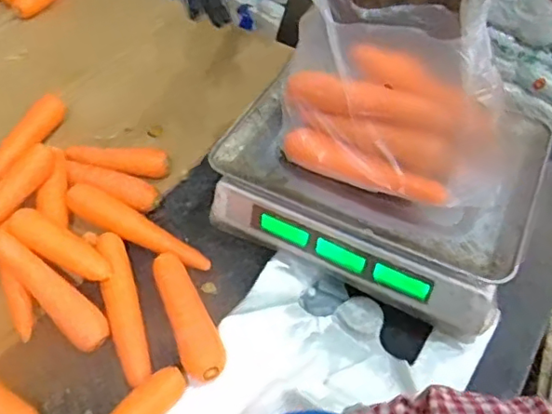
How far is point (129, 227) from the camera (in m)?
0.635
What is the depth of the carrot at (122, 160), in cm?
71.0
